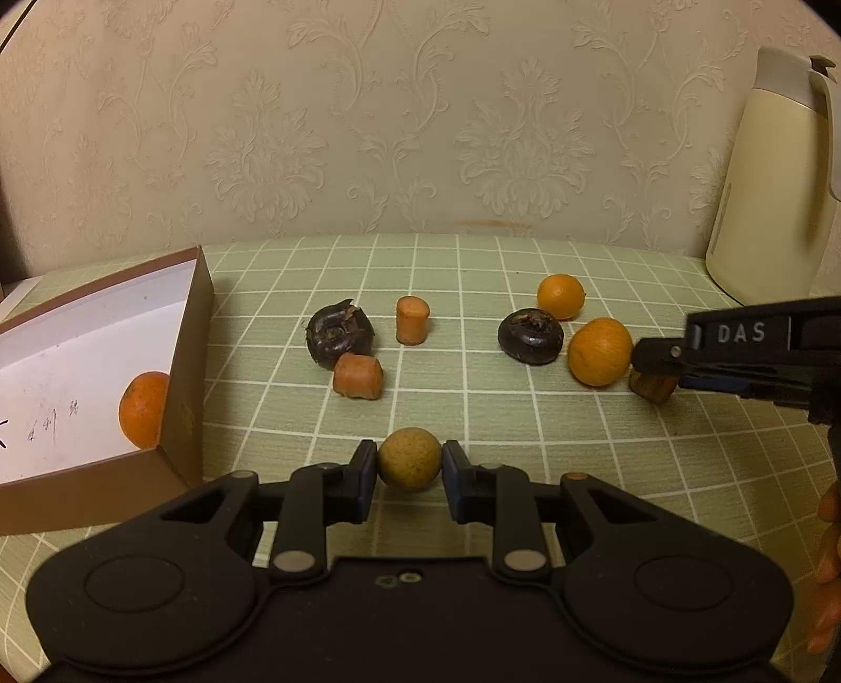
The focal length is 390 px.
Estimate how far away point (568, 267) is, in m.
0.309
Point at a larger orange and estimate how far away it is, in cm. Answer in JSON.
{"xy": [600, 351], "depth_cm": 18.4}
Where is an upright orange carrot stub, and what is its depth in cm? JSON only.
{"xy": [411, 327], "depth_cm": 22.9}
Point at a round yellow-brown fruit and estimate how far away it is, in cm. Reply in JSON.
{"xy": [410, 458], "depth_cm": 13.2}
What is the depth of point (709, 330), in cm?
10.3
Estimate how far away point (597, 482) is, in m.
0.087
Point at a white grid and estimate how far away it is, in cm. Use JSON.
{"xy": [473, 415], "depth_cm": 19.3}
